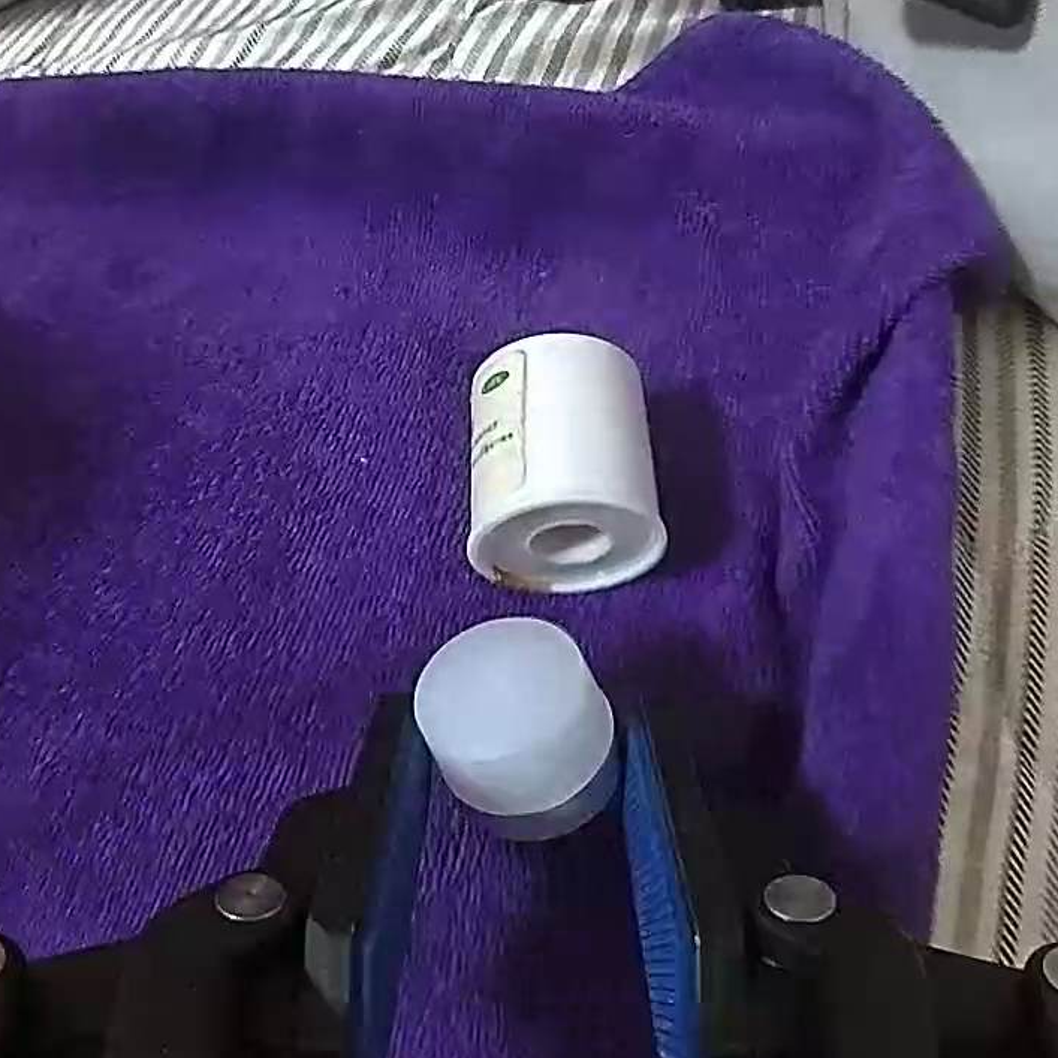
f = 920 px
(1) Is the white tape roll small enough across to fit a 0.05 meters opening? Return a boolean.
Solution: true
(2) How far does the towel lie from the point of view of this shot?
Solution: It's roughly 0.16 meters from the lens.
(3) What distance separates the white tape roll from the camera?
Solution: 0.13 meters or so.
